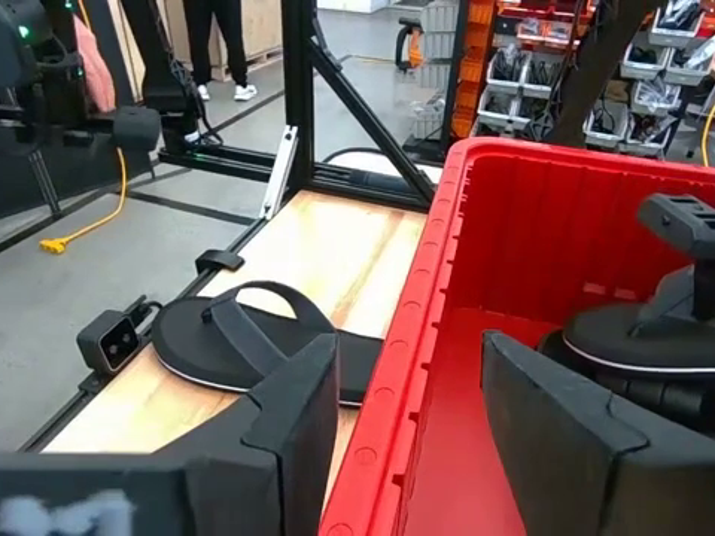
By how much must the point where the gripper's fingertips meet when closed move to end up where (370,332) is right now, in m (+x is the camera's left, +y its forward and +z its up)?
(-0.003, 0.438, -0.054)

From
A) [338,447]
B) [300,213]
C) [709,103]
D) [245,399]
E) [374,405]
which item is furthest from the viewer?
[709,103]

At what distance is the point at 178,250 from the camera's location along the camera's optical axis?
213.9cm

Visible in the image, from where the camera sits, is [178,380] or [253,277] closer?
[178,380]

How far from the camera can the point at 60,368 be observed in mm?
1565

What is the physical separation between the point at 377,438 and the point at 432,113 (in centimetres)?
292.3

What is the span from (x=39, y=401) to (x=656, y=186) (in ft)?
5.51

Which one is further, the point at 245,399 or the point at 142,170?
the point at 142,170

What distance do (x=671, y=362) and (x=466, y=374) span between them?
18.0 centimetres

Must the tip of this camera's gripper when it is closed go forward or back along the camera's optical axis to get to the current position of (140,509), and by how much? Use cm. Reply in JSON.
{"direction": "back", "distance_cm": 7.3}

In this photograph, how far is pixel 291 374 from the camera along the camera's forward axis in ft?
0.27

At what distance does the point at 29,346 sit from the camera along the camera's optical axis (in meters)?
1.65

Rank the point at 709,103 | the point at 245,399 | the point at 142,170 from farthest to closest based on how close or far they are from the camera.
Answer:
the point at 142,170, the point at 709,103, the point at 245,399

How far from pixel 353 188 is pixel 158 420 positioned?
1.576 ft

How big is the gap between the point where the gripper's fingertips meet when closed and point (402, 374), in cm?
12.5

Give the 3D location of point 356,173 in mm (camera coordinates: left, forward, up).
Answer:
(1, 835, 163)

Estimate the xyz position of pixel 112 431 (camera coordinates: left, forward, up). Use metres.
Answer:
(0.223, 0.437, -0.148)

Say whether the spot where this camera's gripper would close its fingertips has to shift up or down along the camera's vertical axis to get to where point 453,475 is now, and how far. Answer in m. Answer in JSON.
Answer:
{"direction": "down", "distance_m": 0.155}

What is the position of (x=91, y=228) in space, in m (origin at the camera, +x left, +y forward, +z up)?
(1.259, 2.285, 0.187)

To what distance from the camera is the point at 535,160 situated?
0.46m

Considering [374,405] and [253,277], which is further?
[253,277]

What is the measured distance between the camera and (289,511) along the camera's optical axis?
63 millimetres

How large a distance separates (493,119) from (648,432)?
7.808ft

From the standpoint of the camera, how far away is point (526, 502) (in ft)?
0.27

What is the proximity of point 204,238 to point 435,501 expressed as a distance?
79.55 inches

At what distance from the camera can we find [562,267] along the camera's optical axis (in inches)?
20.35

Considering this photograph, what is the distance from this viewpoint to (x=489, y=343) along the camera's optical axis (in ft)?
0.33
